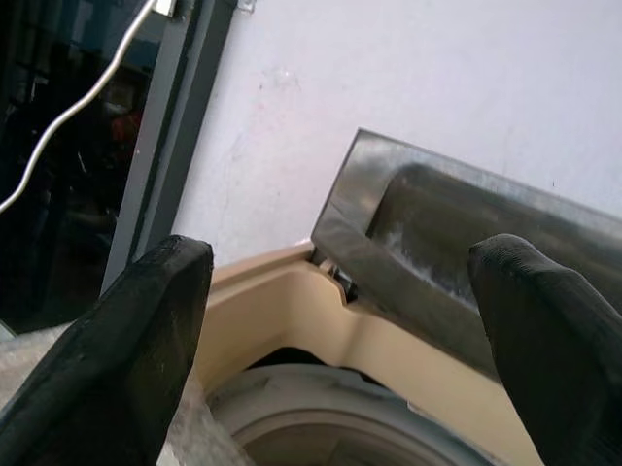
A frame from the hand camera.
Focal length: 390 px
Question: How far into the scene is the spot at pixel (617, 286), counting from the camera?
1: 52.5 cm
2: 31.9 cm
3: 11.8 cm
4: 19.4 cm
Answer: 2

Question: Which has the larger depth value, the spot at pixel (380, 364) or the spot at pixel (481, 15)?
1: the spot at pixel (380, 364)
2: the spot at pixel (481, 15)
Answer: 2

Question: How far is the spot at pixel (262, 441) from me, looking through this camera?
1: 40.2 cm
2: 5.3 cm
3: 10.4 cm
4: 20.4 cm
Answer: 1

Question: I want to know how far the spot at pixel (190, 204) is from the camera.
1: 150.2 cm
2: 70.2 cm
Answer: 2

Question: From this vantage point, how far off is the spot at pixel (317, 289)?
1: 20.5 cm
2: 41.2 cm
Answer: 2

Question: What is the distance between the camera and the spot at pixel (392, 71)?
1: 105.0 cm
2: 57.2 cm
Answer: 2

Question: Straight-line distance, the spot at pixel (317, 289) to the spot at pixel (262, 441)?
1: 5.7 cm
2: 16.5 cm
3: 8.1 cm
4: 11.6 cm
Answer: 2

